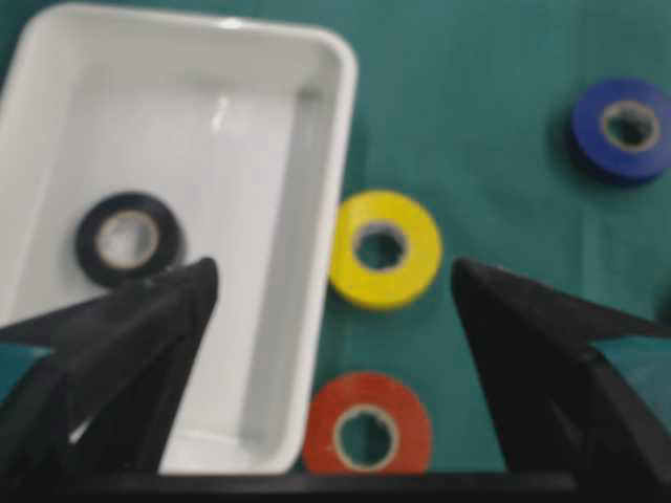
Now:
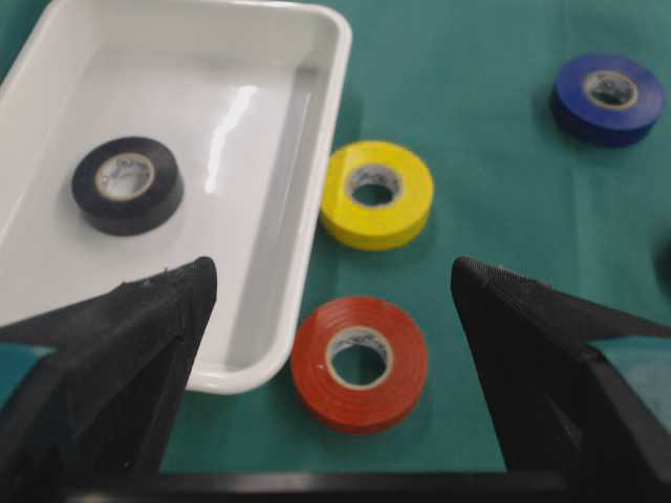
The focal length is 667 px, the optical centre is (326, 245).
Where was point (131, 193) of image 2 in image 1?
[135, 261]
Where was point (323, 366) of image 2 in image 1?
[331, 448]
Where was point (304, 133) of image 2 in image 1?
[308, 174]
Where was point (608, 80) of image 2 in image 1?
[627, 114]
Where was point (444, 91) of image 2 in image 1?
[453, 120]
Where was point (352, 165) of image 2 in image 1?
[358, 221]
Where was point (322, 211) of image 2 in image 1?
[328, 275]
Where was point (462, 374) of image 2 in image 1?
[464, 446]
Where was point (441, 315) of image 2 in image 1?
[445, 384]
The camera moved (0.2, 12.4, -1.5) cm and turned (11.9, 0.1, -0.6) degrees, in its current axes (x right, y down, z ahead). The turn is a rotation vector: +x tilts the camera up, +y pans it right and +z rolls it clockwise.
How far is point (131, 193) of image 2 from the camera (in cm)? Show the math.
Match in image 1: (135, 261)
Lens distortion: small
With the camera's turn undone = (135, 261) rotated by (-11.9, -0.1, 0.6) degrees = (128, 400)
Shift in y = 400 − 193 = 207 px
Pixels from centre = 400 − 245 = 155 px
Depth = (focal length × move down − pixels from centre × move ahead) ÷ shift = (667 × 12.4 − 155 × (-1.5)) ÷ 207 = (8270.8 − (-232.5)) ÷ 207 = 8503.3 ÷ 207 = 41.1 cm
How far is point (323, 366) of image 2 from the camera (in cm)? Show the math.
Match in image 1: (331, 448)
Lens distortion: small
With the camera's turn undone = (331, 448) rotated by (-11.9, -0.1, 0.6) degrees = (327, 612)
Shift in y = 612 − 366 = 246 px
Pixels from centre = 612 − 245 = 367 px
Depth = (focal length × move down − pixels from centre × move ahead) ÷ shift = (667 × 12.4 − 367 × (-1.5)) ÷ 246 = (8270.8 − (-550.5)) ÷ 246 = 8821.3 ÷ 246 = 35.9 cm
